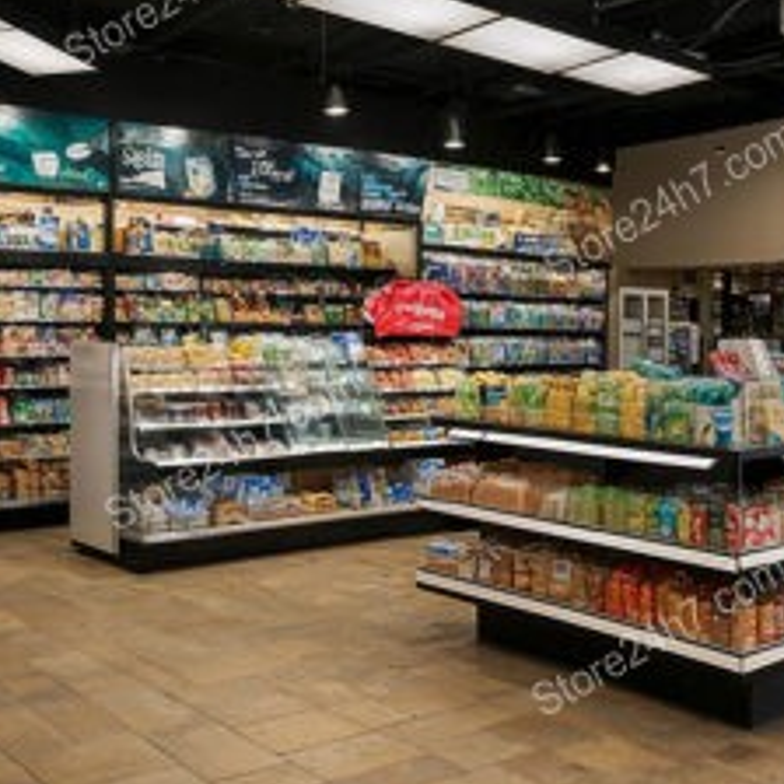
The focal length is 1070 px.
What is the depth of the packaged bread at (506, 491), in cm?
535.9
